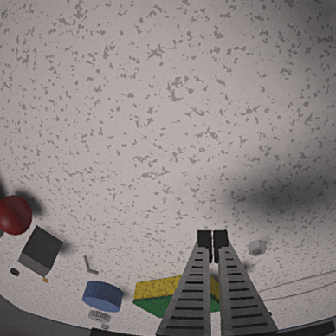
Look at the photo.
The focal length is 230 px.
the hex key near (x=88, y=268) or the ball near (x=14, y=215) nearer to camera The ball
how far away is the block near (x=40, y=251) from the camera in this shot 21.3 centimeters
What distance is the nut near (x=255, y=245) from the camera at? 19.8 centimeters
